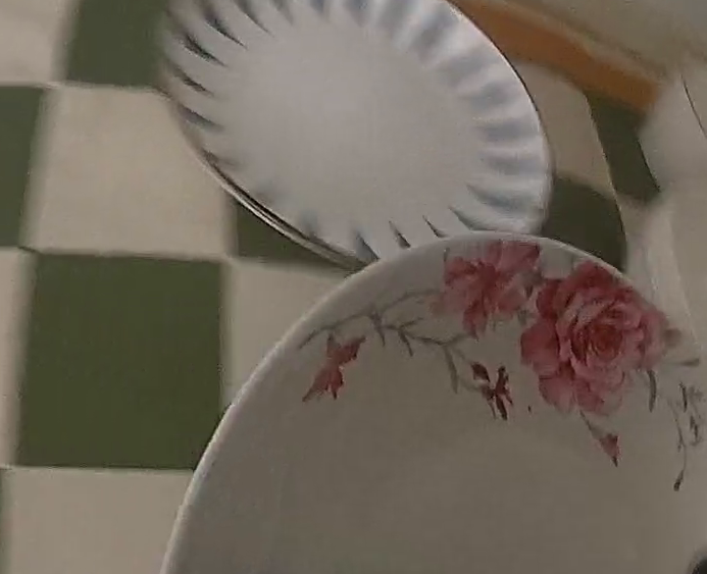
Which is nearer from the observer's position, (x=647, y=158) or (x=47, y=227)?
(x=47, y=227)

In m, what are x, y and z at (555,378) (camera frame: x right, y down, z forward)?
(0.064, 0.026, 0.190)

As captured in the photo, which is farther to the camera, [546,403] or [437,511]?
[546,403]

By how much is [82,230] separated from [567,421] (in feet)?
0.620

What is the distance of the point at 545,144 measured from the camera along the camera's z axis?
30.6 centimetres

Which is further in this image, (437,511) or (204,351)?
(204,351)

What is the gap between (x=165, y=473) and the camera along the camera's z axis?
0.208 m

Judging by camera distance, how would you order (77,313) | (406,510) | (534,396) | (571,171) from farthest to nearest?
1. (571,171)
2. (77,313)
3. (534,396)
4. (406,510)

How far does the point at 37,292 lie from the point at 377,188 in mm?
156

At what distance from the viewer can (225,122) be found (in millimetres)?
269

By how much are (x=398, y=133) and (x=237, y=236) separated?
105 millimetres

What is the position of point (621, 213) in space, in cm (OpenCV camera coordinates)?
(16.7, -5.3, 36.5)

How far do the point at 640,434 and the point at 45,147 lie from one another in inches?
9.92

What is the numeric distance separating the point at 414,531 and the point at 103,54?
0.780 ft

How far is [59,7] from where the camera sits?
0.852 ft

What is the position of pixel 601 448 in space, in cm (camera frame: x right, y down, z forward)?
(8.7, 5.0, 20.0)

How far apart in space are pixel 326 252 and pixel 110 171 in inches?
3.72

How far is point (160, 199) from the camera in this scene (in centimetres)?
24.5

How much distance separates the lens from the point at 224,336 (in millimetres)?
236

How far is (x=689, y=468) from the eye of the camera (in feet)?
0.649

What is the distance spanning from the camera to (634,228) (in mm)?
365

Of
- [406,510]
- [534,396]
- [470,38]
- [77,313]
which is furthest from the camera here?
[470,38]

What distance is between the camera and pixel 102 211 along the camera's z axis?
0.766 ft
